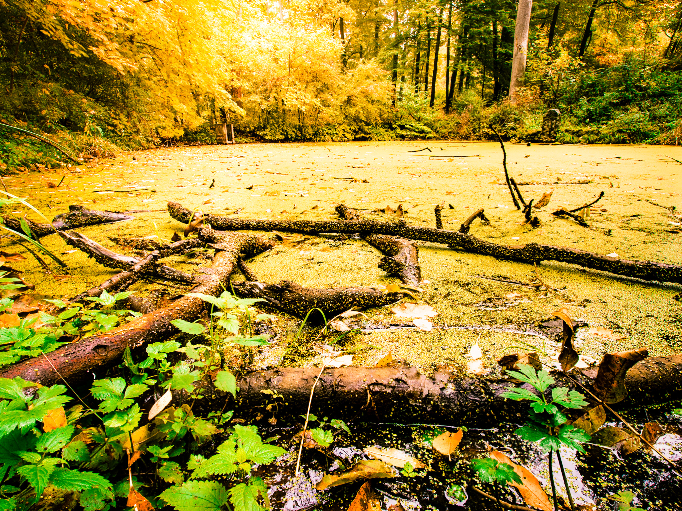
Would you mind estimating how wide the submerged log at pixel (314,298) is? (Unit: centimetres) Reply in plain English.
roughly 8.6 cm

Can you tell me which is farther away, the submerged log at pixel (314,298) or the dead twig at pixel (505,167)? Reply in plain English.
Looks like the dead twig.

